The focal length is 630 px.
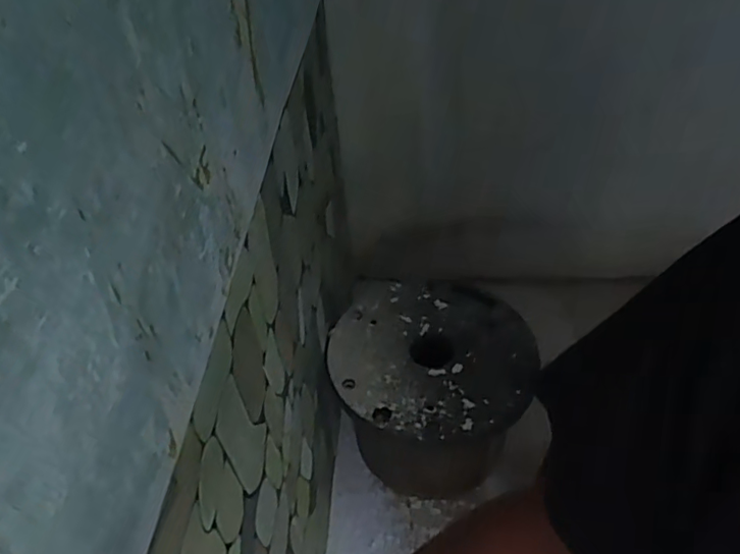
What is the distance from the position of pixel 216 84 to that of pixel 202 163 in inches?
3.85

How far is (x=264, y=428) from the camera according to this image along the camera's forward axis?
92.0cm

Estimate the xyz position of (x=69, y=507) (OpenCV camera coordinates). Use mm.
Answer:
(-199, 153, 414)

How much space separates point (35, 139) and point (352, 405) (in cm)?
109.0

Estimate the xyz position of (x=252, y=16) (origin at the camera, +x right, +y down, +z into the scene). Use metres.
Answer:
(-0.152, -0.337, 0.808)

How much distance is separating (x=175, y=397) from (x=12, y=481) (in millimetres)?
237

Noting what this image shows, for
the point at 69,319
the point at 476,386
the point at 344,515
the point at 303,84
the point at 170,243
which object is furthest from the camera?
the point at 344,515

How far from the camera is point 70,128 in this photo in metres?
0.408

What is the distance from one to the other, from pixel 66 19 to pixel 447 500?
1.417 metres

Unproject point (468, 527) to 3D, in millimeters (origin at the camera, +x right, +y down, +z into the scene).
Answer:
(68, 172, 430)

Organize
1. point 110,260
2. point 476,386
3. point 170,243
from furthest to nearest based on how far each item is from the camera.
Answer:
point 476,386 → point 170,243 → point 110,260

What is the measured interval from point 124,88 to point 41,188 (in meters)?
0.142

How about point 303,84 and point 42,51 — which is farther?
point 303,84

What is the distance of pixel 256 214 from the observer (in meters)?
0.861

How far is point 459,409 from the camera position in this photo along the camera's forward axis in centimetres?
135.9

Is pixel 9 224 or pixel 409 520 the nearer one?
pixel 9 224

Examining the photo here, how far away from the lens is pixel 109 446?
0.468 metres

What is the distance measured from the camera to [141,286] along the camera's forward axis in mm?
517

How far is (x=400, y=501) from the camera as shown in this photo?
5.084 ft

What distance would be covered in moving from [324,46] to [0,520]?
120.4cm

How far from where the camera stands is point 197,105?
2.068ft

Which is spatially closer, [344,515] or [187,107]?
[187,107]

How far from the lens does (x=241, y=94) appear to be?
779mm
